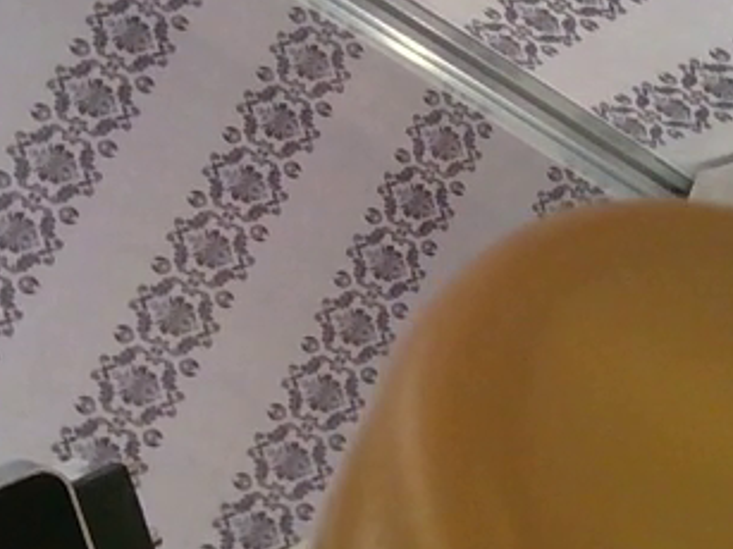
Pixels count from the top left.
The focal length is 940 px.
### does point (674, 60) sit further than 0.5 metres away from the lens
yes

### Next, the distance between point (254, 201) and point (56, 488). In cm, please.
Estimated: 56.1 centimetres.

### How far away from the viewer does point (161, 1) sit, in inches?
Estimated at 29.2 inches.

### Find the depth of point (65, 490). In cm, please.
20.4 centimetres or so.

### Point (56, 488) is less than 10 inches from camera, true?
yes

